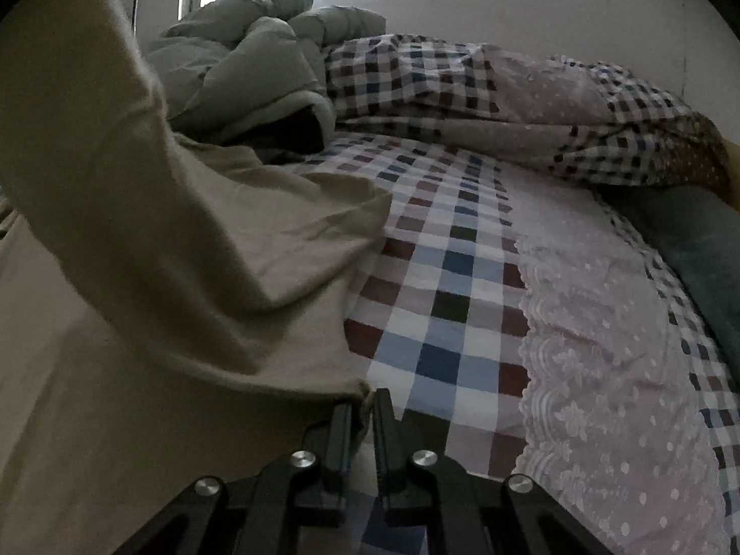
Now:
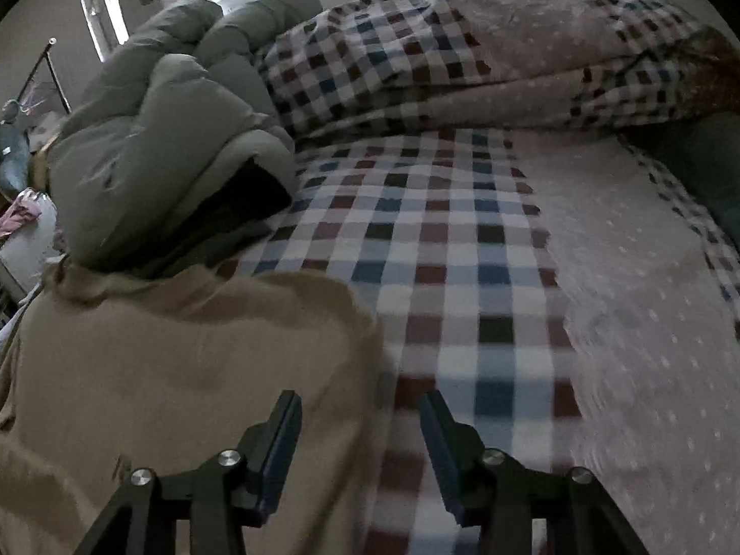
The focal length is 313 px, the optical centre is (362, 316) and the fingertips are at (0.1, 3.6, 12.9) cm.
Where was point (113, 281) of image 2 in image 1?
[177, 136]
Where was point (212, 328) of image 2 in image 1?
[248, 187]
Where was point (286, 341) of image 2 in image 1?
[308, 208]
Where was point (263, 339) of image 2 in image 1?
[289, 203]
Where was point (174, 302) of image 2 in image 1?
[223, 163]
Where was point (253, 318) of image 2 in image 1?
[282, 191]
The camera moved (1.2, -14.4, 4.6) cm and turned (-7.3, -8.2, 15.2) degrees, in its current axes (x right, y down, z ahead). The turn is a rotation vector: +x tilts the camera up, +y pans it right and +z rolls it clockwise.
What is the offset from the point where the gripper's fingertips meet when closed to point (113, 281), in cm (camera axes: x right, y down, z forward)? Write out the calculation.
Same point in image 1: (177, 136)
Lens distortion: too large to triangulate
Estimated depth ≈ 22.1 cm
Right of the camera ≈ -23.3 cm
Down from the camera ≈ -3.4 cm
Offset = (right, down, depth) − fingertips = (-23.3, -3.4, 22.1) − (0.1, 3.6, 12.9) = (-23.4, -7.0, 9.2) cm
Between the fingers? no
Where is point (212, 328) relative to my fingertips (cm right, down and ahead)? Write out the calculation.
Same point in image 1: (248, 187)
Lens distortion: too large to triangulate
Estimated depth ≈ 22.6 cm
Right of the camera ≈ -11.8 cm
Down from the camera ≈ 0.9 cm
Offset = (right, down, depth) − fingertips = (-11.8, 0.9, 22.6) − (0.1, 3.6, 12.9) = (-11.9, -2.7, 9.7) cm
Between the fingers? no
